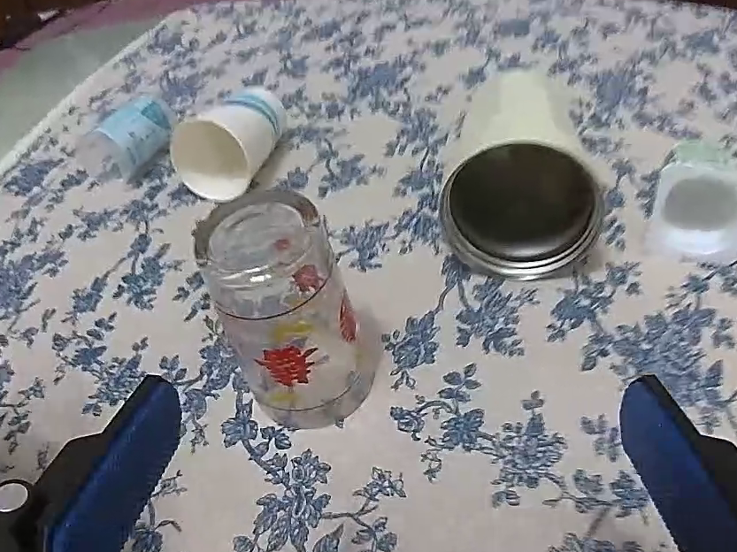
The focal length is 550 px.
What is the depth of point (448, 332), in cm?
29.2
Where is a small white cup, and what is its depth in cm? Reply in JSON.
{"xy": [224, 143], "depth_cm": 38.1}
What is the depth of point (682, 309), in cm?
28.2
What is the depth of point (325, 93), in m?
0.513
